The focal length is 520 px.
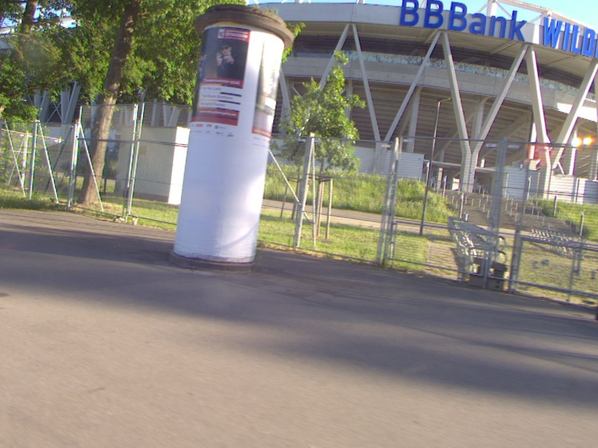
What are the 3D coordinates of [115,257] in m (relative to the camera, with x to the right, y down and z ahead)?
(-3.00, 0.53, 8.26)

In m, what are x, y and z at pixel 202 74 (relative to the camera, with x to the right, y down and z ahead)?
(-1.55, -2.30, 8.14)

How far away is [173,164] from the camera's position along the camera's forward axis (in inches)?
936

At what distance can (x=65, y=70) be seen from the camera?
2360 cm

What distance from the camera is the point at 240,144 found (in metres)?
8.01

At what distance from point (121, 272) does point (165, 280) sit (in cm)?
72

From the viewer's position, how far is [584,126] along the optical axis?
79.2m

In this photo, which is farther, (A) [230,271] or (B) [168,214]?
(B) [168,214]

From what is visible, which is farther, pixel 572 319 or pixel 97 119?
pixel 97 119

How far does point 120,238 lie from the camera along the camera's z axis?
34.8ft

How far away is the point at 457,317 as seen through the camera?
7077mm

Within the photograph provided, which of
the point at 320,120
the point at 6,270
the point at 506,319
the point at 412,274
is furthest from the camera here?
the point at 320,120

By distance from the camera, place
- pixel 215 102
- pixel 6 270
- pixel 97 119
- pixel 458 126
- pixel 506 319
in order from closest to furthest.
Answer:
1. pixel 6 270
2. pixel 506 319
3. pixel 215 102
4. pixel 97 119
5. pixel 458 126

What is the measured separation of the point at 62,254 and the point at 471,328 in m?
6.05

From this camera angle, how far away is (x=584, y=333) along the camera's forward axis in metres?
7.20

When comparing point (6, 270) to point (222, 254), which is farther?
point (222, 254)

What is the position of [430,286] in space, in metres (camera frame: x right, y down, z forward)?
(2.32, 1.07, 9.53)

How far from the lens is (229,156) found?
797cm

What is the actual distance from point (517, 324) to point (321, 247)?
6.39 meters

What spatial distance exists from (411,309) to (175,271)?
3.45 metres

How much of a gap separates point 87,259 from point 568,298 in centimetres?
891

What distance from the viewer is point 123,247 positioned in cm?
930

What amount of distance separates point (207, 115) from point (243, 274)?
2.48 m
